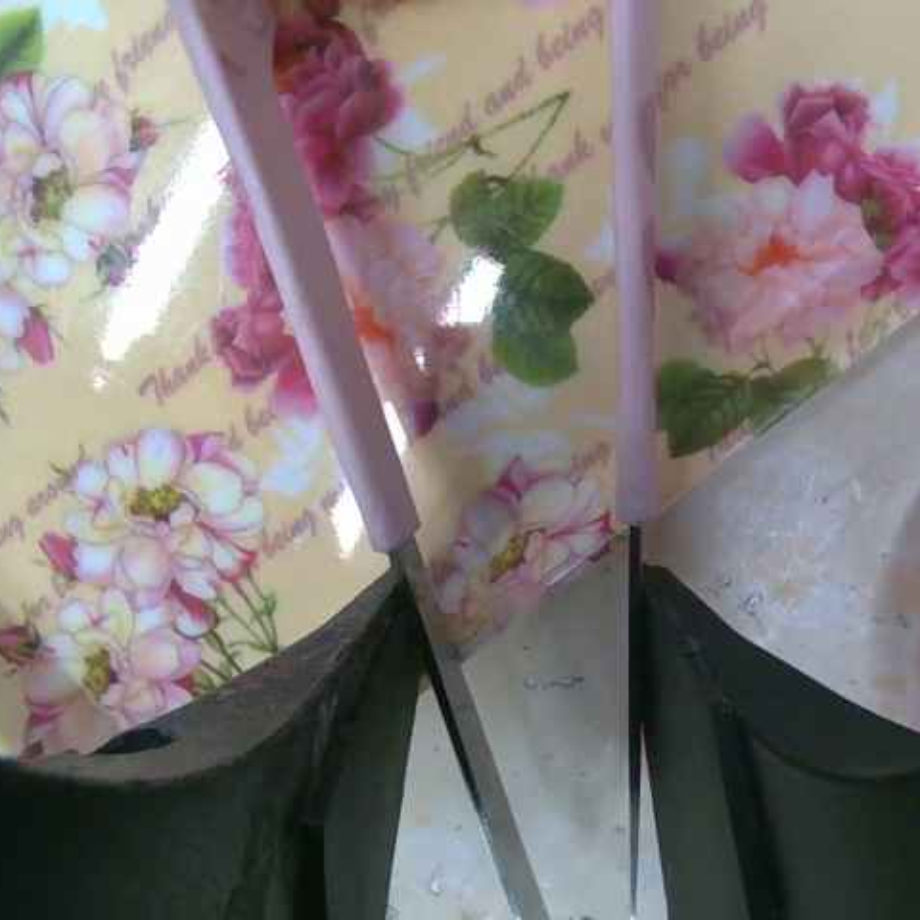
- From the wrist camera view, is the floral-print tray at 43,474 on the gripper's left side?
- yes
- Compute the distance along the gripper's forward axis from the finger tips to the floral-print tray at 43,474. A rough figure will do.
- 2 centimetres
